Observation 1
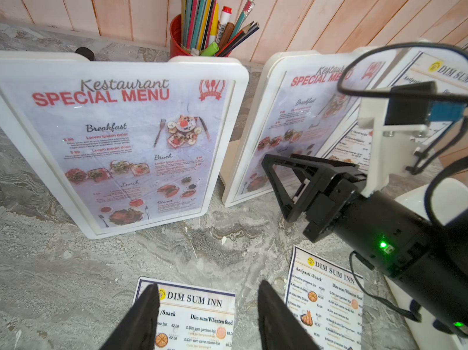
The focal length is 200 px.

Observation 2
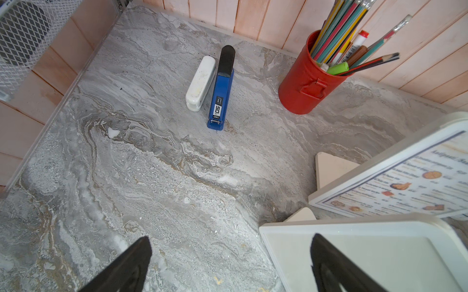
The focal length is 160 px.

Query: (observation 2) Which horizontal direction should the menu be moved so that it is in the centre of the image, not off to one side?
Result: left
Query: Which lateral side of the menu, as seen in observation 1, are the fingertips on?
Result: left
